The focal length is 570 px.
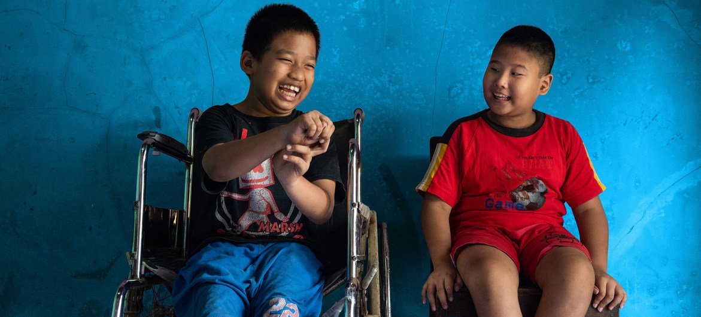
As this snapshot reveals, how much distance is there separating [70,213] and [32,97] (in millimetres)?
441

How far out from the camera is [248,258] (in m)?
1.35

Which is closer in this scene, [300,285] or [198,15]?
[300,285]

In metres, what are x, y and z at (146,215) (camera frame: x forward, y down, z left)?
(1.44, 0.14, 0.52)

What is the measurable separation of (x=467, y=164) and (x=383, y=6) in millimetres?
711

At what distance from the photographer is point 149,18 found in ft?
6.76

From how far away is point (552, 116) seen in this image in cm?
175

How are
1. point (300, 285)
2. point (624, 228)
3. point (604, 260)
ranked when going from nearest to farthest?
point (300, 285) < point (604, 260) < point (624, 228)

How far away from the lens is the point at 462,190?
169 cm

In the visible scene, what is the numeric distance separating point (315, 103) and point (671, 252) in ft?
4.38

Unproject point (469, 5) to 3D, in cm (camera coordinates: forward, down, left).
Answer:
(202, -54, -42)

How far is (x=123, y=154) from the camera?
6.73 ft

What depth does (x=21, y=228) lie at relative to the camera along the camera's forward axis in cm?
204

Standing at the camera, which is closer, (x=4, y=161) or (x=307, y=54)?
(x=307, y=54)

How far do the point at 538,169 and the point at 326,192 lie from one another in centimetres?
63

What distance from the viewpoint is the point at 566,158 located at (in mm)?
1678

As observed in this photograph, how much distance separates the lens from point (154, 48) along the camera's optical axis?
2.06 m

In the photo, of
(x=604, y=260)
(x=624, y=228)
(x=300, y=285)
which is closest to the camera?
(x=300, y=285)

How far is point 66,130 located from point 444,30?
1.40m

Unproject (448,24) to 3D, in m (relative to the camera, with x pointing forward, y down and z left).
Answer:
(2.02, -0.48, -0.35)

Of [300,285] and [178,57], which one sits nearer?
[300,285]

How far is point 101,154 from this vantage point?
2.05m

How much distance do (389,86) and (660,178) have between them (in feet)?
3.24
